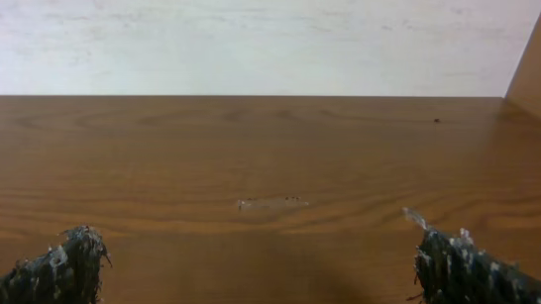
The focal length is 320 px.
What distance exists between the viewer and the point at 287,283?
0.279 m

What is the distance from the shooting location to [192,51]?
1.846 ft

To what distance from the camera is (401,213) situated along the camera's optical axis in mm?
364

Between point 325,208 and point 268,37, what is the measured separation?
340 millimetres

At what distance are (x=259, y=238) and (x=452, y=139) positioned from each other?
370 mm

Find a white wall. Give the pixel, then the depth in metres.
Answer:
(233,28), 0.549 metres

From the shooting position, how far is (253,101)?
59.7 centimetres

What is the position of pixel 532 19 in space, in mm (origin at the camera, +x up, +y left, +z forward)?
(239, -469, 598)

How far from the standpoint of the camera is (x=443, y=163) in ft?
1.499

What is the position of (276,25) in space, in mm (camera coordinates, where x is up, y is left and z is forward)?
(221, -10, 555)

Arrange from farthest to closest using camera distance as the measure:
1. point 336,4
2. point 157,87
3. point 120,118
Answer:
point 157,87
point 336,4
point 120,118

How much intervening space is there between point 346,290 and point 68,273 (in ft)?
0.802

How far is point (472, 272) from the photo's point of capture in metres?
0.076

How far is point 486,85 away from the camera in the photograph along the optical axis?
2.169 feet

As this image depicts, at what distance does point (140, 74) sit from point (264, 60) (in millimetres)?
229

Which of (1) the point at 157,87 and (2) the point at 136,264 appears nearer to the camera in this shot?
(2) the point at 136,264

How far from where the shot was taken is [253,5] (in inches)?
21.02

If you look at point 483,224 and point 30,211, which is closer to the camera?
point 30,211
